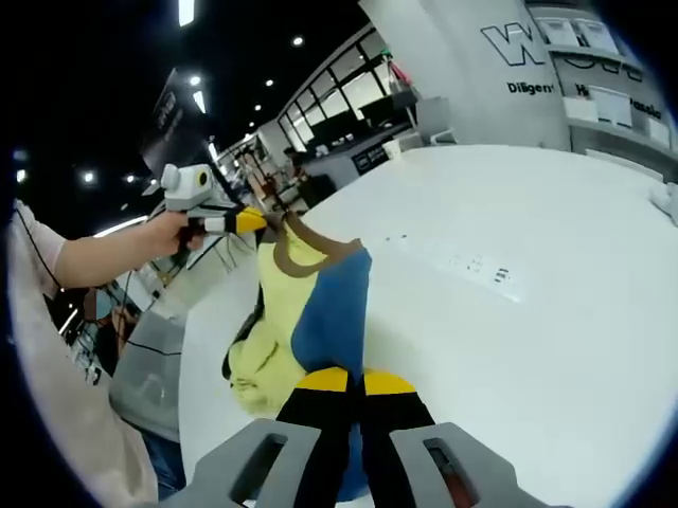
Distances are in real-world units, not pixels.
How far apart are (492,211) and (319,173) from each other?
258.9 centimetres

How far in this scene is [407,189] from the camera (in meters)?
0.585

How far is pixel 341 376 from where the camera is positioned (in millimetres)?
98

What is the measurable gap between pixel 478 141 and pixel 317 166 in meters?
1.905

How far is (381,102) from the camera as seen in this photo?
8.789 feet

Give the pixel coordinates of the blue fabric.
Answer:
[334, 307]

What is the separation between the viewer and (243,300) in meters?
0.520

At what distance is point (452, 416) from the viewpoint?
157 mm

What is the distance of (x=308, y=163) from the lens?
2.653 metres

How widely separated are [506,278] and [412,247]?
0.176 m

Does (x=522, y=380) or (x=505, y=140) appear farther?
(x=505, y=140)

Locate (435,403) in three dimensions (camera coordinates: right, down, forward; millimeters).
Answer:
(81, 133, 175)

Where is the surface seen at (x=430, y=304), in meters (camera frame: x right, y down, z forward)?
(0.101, 0.050, 0.273)

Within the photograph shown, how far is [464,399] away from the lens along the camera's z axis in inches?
6.49

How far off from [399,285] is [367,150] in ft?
7.037

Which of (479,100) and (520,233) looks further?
(479,100)

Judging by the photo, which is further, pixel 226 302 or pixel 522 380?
pixel 226 302

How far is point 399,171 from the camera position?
0.739m
